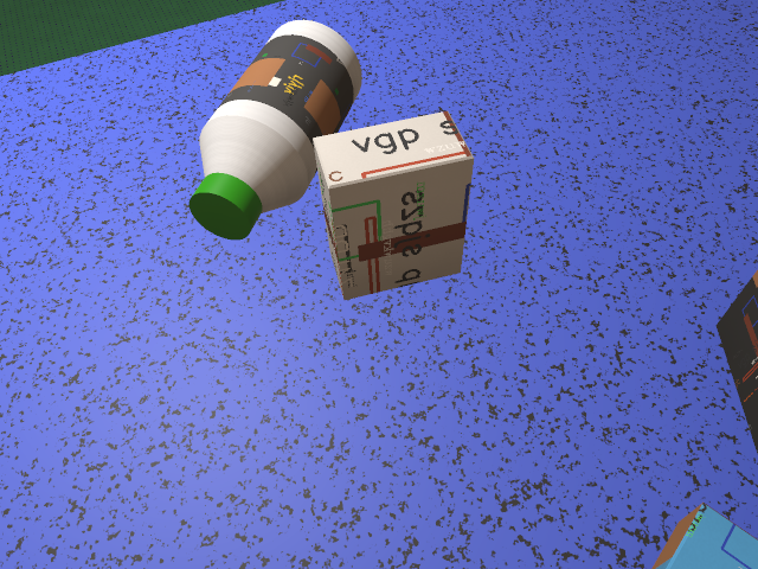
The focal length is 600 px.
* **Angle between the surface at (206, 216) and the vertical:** 0°
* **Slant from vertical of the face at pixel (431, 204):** 0°
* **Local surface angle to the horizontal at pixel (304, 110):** 48°
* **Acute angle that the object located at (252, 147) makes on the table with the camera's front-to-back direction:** 20°
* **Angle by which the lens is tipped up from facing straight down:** 37°
